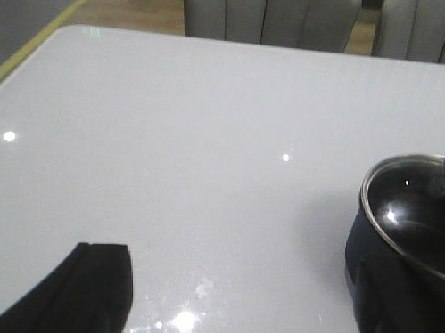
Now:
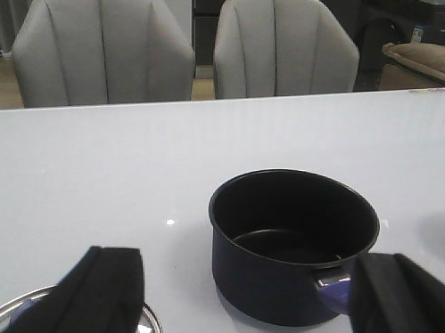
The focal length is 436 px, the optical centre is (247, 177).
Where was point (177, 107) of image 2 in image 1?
[333, 59]
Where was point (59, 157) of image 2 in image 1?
[213, 94]
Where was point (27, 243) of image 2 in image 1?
[176, 176]
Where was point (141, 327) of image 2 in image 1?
[266, 287]
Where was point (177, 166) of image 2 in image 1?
[324, 127]
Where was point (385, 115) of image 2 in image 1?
out of view
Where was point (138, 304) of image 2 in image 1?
on the gripper
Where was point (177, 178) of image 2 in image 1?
[322, 140]
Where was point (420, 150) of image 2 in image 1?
out of view
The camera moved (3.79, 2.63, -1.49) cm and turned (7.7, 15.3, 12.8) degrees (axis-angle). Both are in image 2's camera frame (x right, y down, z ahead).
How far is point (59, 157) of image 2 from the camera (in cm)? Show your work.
Same point in image 1: (213, 94)
Lens distortion: small
Corrected for the turn = (213, 94) rotated by (-7.7, -15.3, -12.8) degrees = (80, 174)
Shift in x = 80 − 59 = 21 px
Pixels from centre = 80 − 247 = -167 px
Depth = (focal length × move right − pixels from centre × move ahead) / shift = (436 × 3.79 − (-167) × (-1.49)) / 21 = (1652.44 − 248.83) / 21 = 1403.61 / 21 = 66.8 cm
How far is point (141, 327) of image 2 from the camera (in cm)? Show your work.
Same point in image 1: (266, 287)
Lens distortion: small
Corrected for the turn = (266, 287) rotated by (-7.7, -15.3, -12.8) degrees = (180, 360)
Shift in x = 180 − 141 = 39 px
Pixels from centre = 180 − 247 = -67 px
Depth = (focal length × move right − pixels from centre × move ahead) / shift = (436 × 3.79 − (-67) × (-1.49)) / 39 = (1652.44 − 99.83) / 39 = 1552.61 / 39 = 39.8 cm
